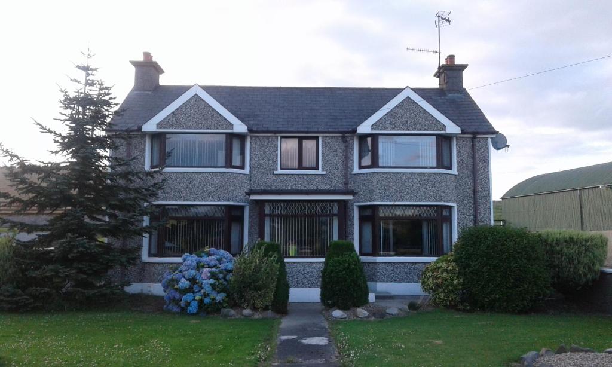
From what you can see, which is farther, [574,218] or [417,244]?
[574,218]

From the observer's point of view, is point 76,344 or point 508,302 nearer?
point 76,344

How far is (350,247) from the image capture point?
12695mm

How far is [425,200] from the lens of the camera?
15.5 m

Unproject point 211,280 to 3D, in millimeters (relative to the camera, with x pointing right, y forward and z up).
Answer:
(-2406, 12195, -2451)

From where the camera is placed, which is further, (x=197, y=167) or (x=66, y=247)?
(x=197, y=167)

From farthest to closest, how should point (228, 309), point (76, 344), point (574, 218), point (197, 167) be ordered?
point (574, 218)
point (197, 167)
point (228, 309)
point (76, 344)

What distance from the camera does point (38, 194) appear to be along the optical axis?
12.4m

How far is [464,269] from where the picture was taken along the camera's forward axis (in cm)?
1255

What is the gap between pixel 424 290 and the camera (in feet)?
43.5

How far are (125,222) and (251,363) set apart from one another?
709cm

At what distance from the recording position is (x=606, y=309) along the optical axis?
1223 cm

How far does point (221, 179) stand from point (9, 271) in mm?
6176

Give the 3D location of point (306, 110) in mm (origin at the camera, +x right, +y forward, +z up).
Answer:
(11, 17312, 2618)

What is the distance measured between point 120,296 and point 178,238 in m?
2.92

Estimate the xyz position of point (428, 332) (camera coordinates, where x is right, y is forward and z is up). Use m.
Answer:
(2.49, 9.73, -3.02)

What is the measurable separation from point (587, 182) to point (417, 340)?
2598cm

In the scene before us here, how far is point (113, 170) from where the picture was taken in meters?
13.5

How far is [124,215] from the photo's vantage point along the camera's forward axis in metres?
13.1

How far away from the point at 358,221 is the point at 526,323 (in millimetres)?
6375

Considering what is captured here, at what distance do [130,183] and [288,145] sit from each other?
5.19 meters

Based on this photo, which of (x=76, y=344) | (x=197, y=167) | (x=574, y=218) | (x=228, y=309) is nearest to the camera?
(x=76, y=344)

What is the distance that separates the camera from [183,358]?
7.69m
